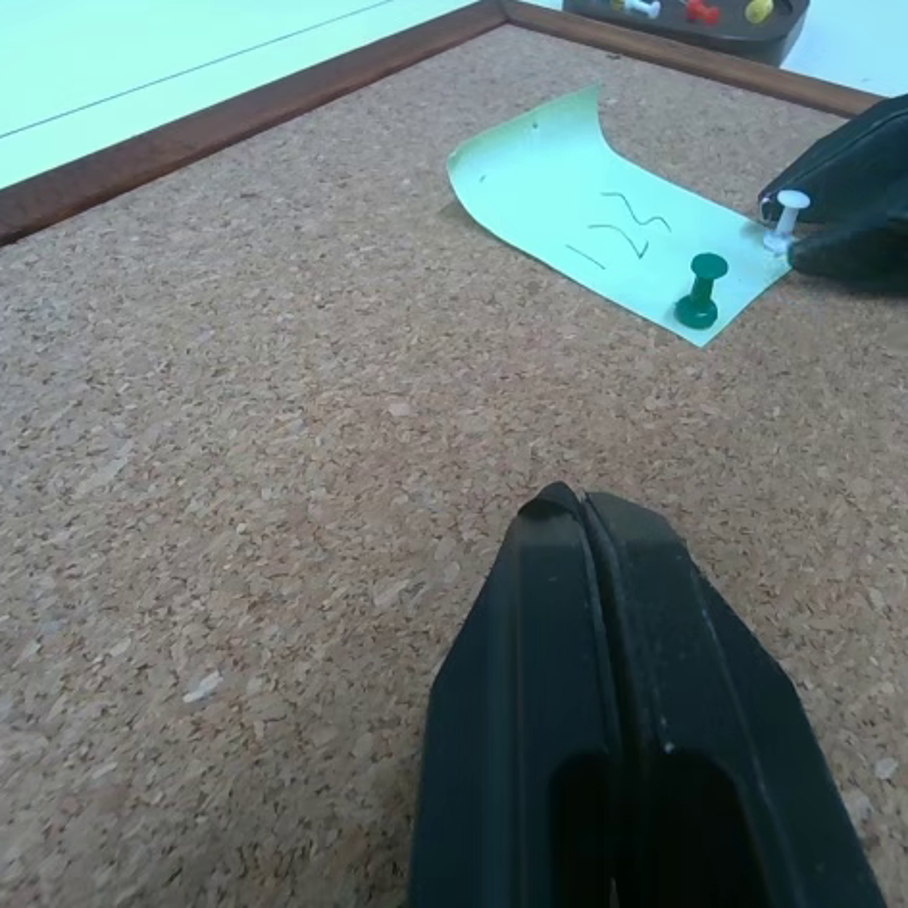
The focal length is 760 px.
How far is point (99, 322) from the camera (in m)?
0.140
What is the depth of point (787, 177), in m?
0.169
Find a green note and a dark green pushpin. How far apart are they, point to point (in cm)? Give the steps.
Green note: at (541, 177), depth: about 18.8 cm
Dark green pushpin: at (695, 310), depth: about 14.9 cm
Difference in the image plane: about 5.0 cm
Depth difference = 18.8 - 14.9 = 3.9 cm
Total distance = sqrt(difference in the image plane^2 + depth difference^2) = sqrt(5.0^2 + 3.9^2) = 6.3 cm
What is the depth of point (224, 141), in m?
0.193
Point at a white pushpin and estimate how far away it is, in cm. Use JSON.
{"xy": [793, 201], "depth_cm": 16.5}
